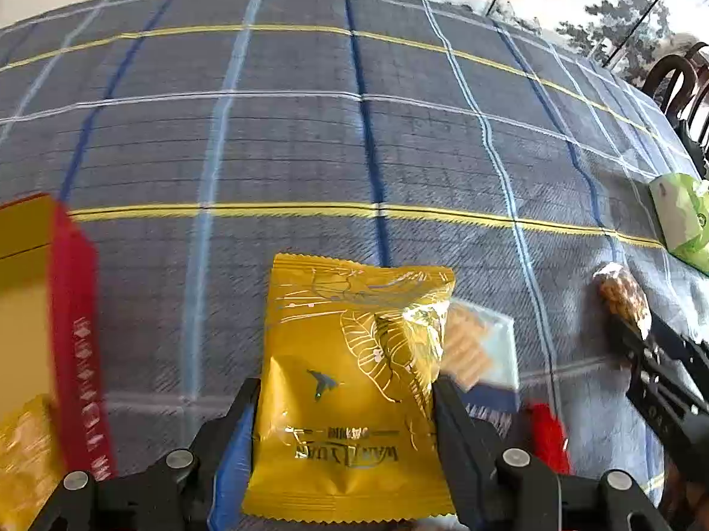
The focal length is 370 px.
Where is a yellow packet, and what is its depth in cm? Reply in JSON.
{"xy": [344, 441], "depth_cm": 10.2}
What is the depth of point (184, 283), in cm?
18.1
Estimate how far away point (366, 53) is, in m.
0.284
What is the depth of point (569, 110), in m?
0.331
